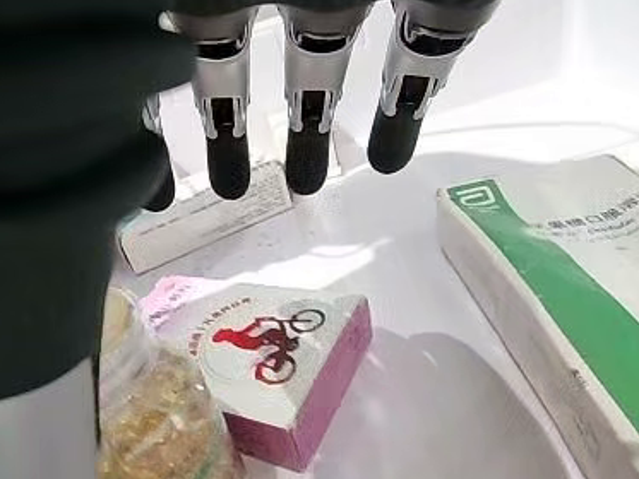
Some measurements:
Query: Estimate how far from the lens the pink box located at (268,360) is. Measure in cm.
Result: 19.4 cm
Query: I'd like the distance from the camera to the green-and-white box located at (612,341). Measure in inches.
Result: 6.6 in
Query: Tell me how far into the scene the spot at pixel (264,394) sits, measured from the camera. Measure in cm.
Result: 18.1 cm
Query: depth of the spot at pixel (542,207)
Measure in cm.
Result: 24.2 cm
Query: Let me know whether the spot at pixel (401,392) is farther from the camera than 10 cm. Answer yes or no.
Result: Yes
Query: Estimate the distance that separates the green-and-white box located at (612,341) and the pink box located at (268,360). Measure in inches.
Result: 4.4 in
